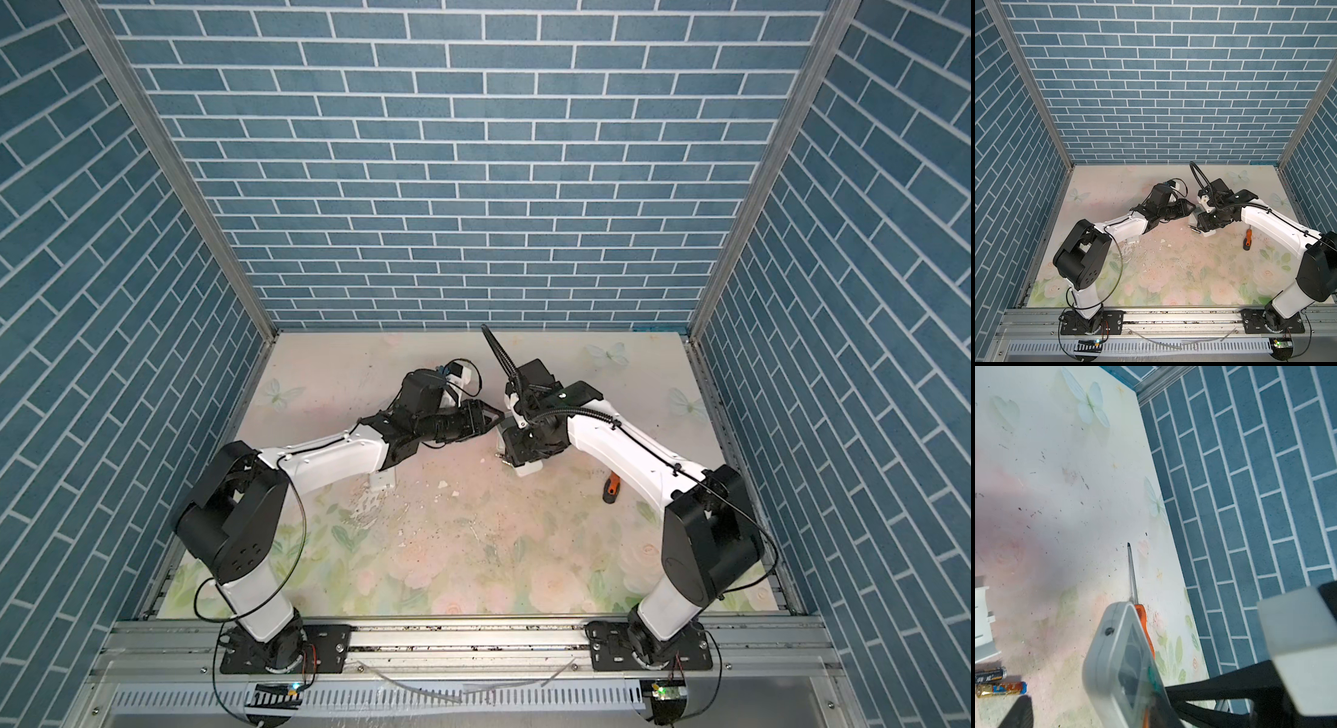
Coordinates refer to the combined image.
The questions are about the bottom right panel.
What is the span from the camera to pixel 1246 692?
0.536 ft

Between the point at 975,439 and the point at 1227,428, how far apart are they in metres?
0.53

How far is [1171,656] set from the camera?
476mm

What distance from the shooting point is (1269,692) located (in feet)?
0.53

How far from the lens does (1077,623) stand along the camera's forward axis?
28.4cm

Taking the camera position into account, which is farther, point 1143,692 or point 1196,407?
point 1196,407

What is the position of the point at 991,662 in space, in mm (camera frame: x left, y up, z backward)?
(141, -95, -184)

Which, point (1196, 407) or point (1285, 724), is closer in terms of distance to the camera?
point (1285, 724)

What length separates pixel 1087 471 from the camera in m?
0.37

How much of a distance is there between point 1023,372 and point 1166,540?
393mm

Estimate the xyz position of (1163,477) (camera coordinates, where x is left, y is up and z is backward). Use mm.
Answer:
(-11, 166, -685)

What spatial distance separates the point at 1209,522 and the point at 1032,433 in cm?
46.0

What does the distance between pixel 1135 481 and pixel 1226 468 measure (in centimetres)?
22.6

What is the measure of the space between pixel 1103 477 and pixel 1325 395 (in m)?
0.42

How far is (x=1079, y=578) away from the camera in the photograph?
303mm

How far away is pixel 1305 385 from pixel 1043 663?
0.63m

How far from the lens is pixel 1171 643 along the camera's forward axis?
1.602 feet

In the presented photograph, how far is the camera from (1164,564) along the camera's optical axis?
541 millimetres

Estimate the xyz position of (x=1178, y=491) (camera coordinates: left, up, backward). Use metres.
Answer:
(-0.049, 0.129, -0.672)

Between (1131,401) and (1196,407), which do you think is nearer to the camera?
(1131,401)

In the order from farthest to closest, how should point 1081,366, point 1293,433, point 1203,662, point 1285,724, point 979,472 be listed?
point 1203,662 → point 1293,433 → point 1081,366 → point 979,472 → point 1285,724

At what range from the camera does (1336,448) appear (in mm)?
552

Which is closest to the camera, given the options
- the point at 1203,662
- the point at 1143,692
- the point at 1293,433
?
the point at 1143,692
